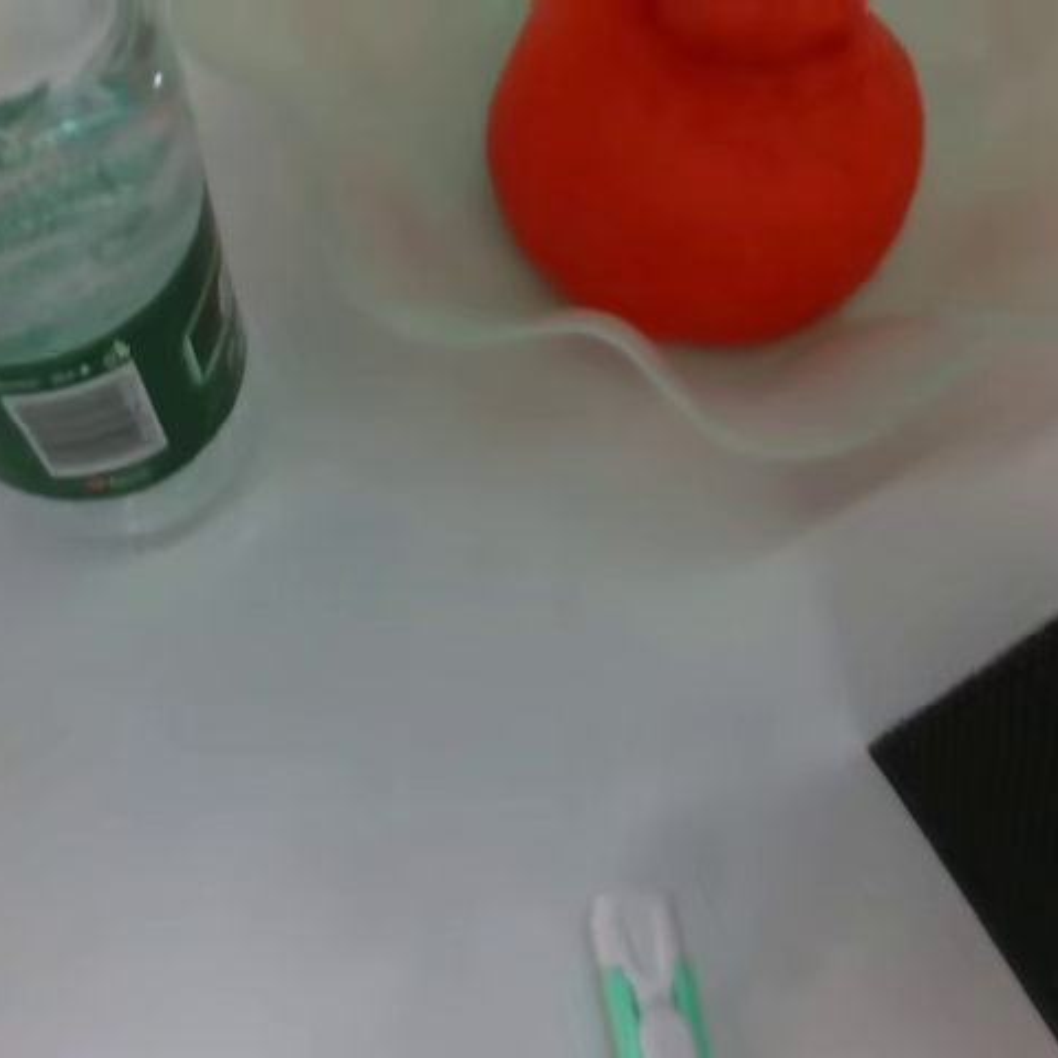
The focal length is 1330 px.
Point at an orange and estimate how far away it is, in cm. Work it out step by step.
Position in the image: (706, 166)
Opposite edges: (490, 174), (920, 174)
Apparent size = 920 - 490 = 430 px
True size: about 8.5 cm
Depth = focal length * true size / apparent size = 1330 * 8.5 / 430 = 26.3 cm
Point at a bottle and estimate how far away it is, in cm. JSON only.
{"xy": [58, 287], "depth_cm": 19.0}
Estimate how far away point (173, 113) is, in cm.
18.9
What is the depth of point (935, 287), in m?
0.292
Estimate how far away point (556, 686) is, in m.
0.261
